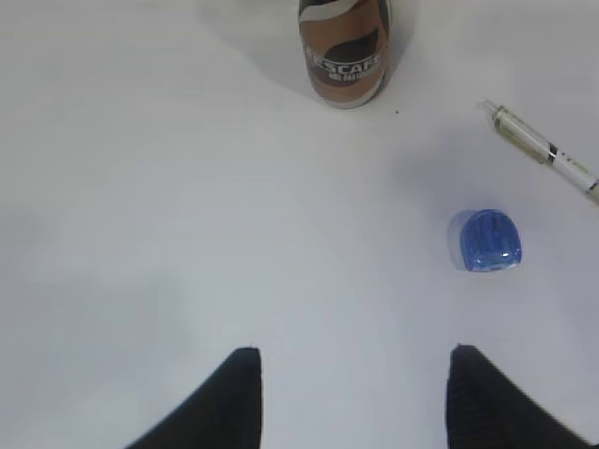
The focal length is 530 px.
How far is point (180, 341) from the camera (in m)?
0.367
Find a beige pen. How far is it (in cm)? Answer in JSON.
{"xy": [510, 125], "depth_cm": 37.7}
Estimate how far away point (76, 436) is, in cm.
35.8
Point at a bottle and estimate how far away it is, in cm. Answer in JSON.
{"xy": [345, 33], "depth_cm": 30.4}
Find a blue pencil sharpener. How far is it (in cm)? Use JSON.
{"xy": [490, 242], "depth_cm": 35.3}
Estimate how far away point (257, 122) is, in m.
0.395
